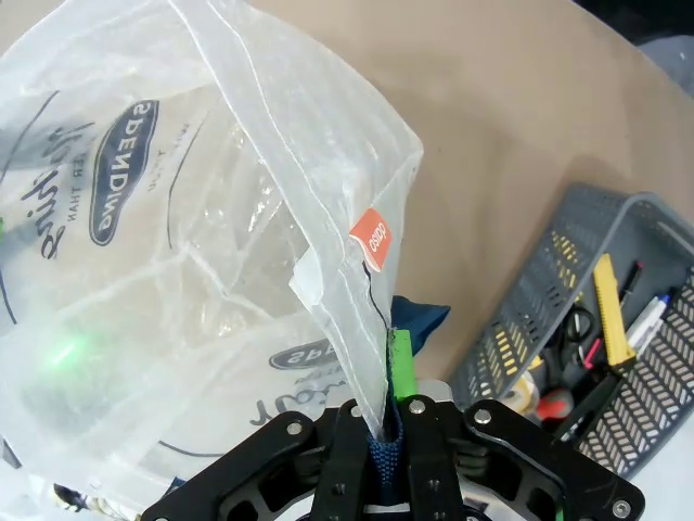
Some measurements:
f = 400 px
> depth from camera for pixel x=299, y=481
0.092 meters.
> What depth would a depth sensor at the camera report for pixel x=551, y=55?
0.303 meters.
> Pixel x=320, y=21 — depth?
0.344 meters.
> What is the range offset of pixel x=517, y=239 behind pixel x=589, y=487?
0.300 meters.
> What's the depth to pixel x=656, y=277?
0.328 meters.
